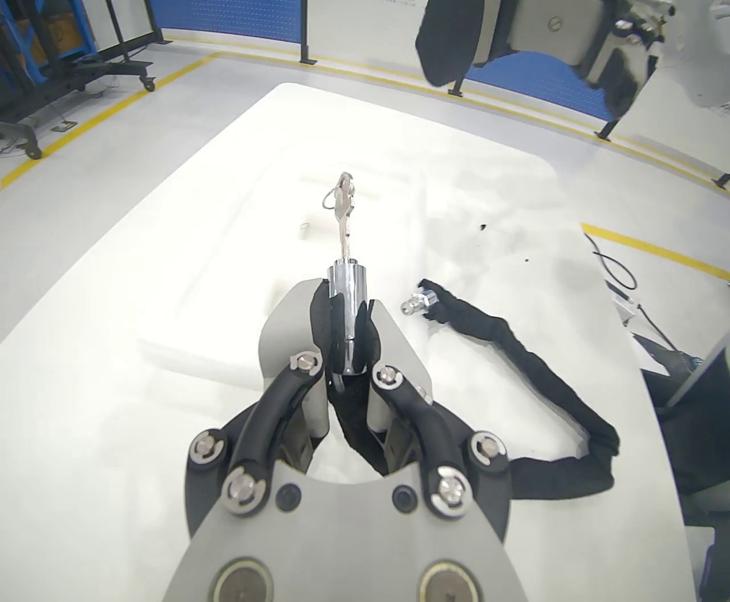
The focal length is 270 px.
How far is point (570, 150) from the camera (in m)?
2.07
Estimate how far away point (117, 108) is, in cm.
161.7
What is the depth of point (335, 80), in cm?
225.7
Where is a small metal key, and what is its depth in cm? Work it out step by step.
Pixel: (345, 188)
Endpoints: (344, 172), (344, 261)
Span in pixels = 261 − 172 = 89 px
True span ≈ 4.3 cm
Depth = focal length × true span ÷ span in pixels = 270 × 4.3 ÷ 89 = 13.0 cm
